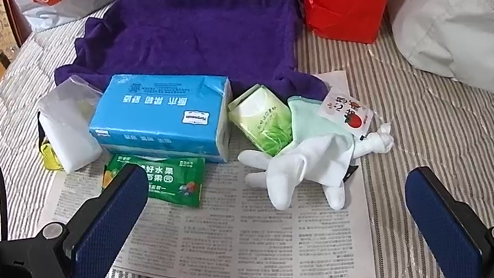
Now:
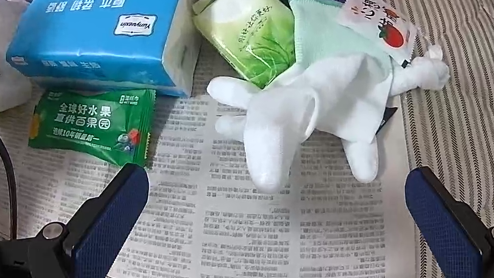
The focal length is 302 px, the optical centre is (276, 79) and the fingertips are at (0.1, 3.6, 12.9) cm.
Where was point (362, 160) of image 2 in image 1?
[335, 198]
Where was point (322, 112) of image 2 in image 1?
[309, 169]
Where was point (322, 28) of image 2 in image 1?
[309, 118]
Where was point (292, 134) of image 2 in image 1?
[292, 181]
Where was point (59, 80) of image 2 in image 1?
[130, 148]
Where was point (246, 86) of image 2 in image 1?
[264, 155]
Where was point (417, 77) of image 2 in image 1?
[370, 146]
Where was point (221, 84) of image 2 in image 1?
[248, 154]
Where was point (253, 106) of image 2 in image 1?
[270, 165]
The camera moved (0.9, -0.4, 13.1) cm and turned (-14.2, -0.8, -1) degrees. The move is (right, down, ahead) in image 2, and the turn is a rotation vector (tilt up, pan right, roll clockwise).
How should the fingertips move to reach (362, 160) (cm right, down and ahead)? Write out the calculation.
Match in image 1: (335, 198)
Lens distortion: too large to triangulate
Estimated depth ≈ 17.3 cm
Right of the camera ≈ 5.2 cm
Down from the camera ≈ 4.9 cm
From the fingertips = (right, down, depth) - fingertips = (5.2, 4.9, 17.3) - (0.1, 3.6, 12.9) = (5.1, 1.3, 4.4) cm
Would the fingertips close on that exact spot? no
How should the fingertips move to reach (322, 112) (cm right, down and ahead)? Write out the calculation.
Match in image 1: (309, 169)
Lens distortion: too large to triangulate
Estimated depth ≈ 15.6 cm
Right of the camera = (x - centre x) * depth / focal length = (322 - 276) * 15.6 / 302 = 2.4 cm
Down from the camera = (y - centre y) * depth / focal length = (112 - 79) * 15.6 / 302 = 1.7 cm
From the fingertips = (right, down, depth) - fingertips = (2.4, 1.7, 15.6) - (0.1, 3.6, 12.9) = (2.3, -1.9, 2.7) cm
Would the fingertips close on that exact spot? no
